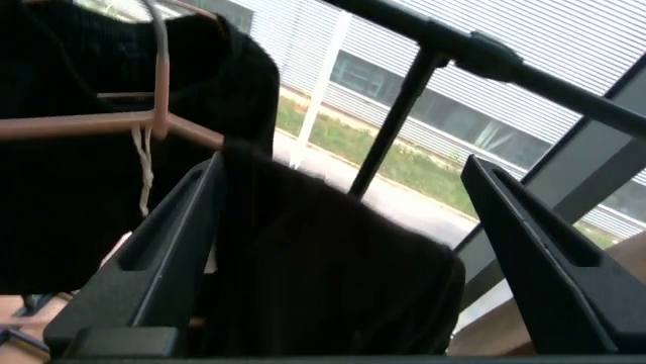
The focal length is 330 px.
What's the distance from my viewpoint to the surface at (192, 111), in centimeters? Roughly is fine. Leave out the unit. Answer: 43
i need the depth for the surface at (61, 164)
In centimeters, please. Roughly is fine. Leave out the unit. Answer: 41
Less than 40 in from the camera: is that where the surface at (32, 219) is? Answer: Yes.
